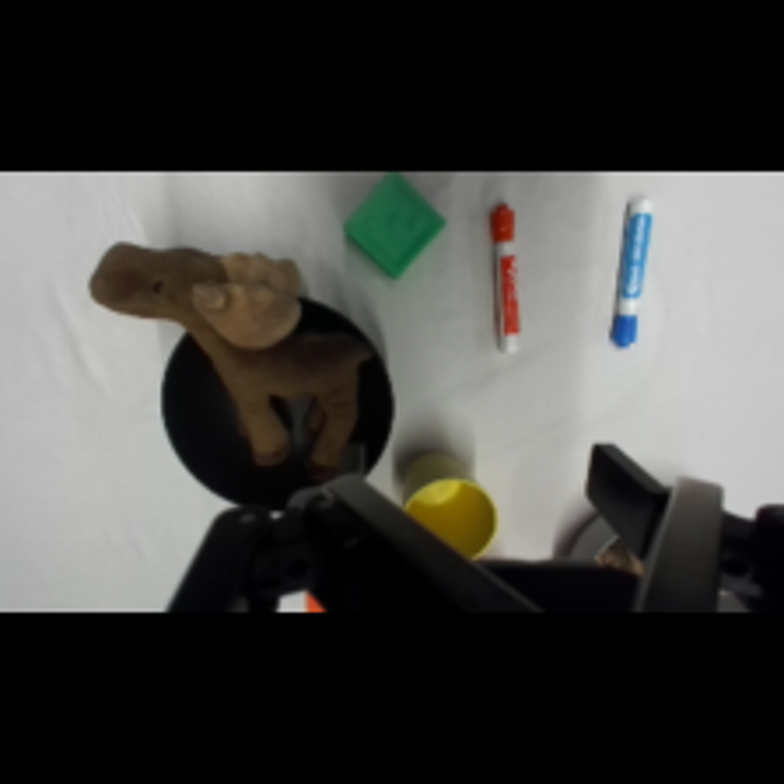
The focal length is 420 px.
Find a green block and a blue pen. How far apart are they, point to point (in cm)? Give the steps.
Green block: at (397, 225), depth ≈ 31.7 cm
Blue pen: at (642, 211), depth ≈ 37.1 cm
Offset in the image plane ≈ 21.8 cm
Depth offset = 37.1 - 31.7 = 5.4 cm
Distance = √(offset in the image plane² + depth offset²) = √(21.8² + 5.4²) = 22.5 cm
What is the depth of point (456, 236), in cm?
37.2
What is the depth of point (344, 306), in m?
0.379
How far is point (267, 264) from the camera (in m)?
0.288
